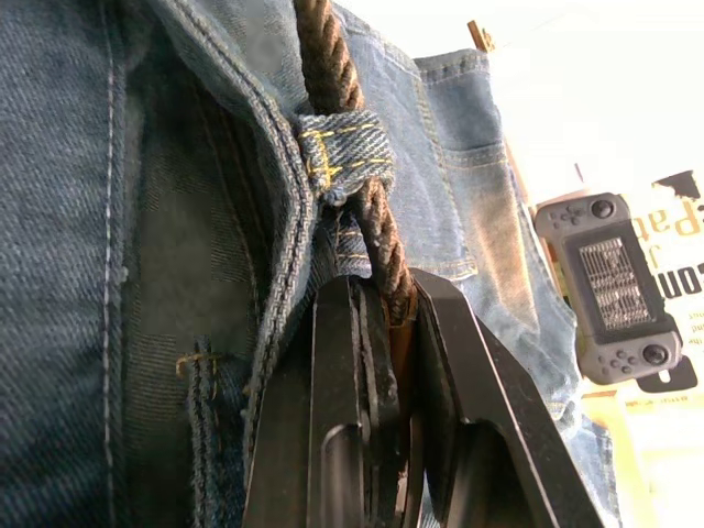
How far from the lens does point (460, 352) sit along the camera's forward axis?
6.5 cm

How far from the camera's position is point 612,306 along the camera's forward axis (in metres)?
0.49

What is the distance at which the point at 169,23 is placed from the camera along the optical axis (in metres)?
0.08

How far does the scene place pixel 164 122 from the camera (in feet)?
0.35

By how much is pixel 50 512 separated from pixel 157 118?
8.5 cm

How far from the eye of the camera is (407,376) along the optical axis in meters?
0.07

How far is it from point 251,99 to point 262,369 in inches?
1.88

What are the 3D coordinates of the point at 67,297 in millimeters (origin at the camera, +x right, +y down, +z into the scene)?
(-52, 7, 79)

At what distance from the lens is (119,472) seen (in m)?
0.08

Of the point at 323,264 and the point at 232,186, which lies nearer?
the point at 323,264

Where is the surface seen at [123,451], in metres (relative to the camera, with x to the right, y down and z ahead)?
(-0.042, 0.035, 0.079)

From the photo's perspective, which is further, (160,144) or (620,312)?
(620,312)

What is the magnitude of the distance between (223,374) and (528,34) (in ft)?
1.67

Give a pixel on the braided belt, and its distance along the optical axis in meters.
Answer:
(331, 65), 0.081 meters

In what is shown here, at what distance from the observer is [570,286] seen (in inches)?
20.03

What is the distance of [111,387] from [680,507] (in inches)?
22.10

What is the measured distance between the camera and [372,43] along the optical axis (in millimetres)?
254

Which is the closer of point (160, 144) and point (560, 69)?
point (160, 144)
